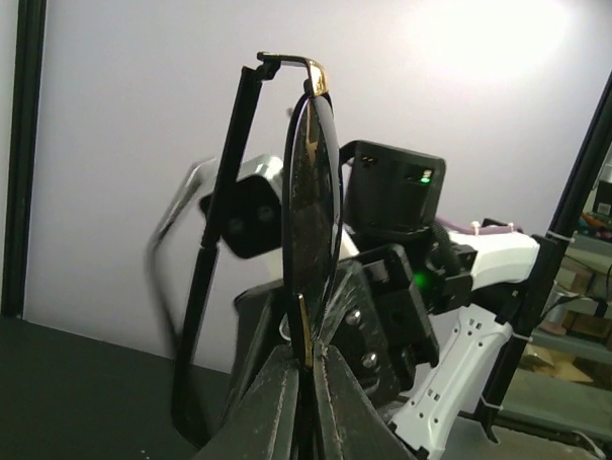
> Tell me the distance between the camera and the lens at (312, 205). Roughly is fine.
0.10 m
> Please estimate how far the lens at (312, 205) lies from the spot at pixel (250, 245). Roughly is fine.
0.11 m
> Is the spot at pixel (250, 245) farther from the camera than the spot at pixel (276, 154)? Reply YES or NO.
NO
> The spot at pixel (376, 30) — depth? Roughly is fine.
0.68 m
> How far off is the spot at pixel (376, 30) from the spot at pixel (488, 28)? Roughly is fine.
0.19 m
> The spot at pixel (395, 140) is how far from the camera? Roughly is fine.
0.71 m
> Give me the depth of the spot at pixel (611, 115). Roughly is fine.
0.66 m
> Verify: the spot at pixel (488, 28) has smaller depth from the camera than the spot at pixel (411, 378). Reply YES or NO.
NO
